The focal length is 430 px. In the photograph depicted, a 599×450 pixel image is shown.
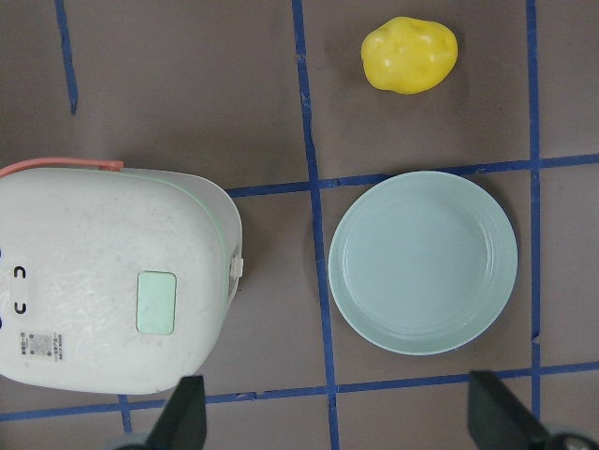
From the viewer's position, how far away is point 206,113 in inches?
18.14

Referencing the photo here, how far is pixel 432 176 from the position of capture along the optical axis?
1.471 ft

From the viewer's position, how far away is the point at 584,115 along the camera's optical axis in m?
0.458

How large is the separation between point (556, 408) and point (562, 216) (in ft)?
0.758

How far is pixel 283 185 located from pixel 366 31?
181 millimetres

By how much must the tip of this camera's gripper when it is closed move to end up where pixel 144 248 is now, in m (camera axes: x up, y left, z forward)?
(0.042, 0.120, 0.135)

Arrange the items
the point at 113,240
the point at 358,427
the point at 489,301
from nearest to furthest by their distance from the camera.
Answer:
the point at 113,240 → the point at 489,301 → the point at 358,427

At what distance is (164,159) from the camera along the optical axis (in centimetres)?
46.8

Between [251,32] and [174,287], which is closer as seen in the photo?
[174,287]

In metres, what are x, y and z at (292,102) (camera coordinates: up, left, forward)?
(0.126, 0.013, 0.458)

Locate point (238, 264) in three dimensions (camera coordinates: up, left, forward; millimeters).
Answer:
(-39, 61, 392)

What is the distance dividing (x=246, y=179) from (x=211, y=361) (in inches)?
8.51

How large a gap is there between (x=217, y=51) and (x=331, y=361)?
0.365 meters

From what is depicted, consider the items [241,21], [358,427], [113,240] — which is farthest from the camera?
[358,427]

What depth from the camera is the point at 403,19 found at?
409 millimetres

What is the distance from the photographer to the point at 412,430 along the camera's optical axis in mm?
517

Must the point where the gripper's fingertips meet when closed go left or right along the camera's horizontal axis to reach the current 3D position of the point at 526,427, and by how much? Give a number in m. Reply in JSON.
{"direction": "right", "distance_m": 0.047}

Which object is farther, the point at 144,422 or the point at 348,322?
the point at 144,422

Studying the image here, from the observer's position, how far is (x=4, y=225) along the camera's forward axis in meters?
0.294

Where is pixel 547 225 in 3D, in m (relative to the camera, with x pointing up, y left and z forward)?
(-0.004, -0.268, 0.477)

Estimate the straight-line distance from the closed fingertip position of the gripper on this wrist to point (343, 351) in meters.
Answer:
0.355

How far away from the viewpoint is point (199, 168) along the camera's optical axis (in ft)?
1.540

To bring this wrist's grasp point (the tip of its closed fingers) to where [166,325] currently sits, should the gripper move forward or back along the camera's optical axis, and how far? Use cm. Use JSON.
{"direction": "forward", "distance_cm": 14.3}

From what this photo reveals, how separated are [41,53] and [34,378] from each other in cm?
33.2

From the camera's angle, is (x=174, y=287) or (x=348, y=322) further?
(x=348, y=322)

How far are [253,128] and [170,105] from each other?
0.091 m

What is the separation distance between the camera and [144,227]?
29.4cm
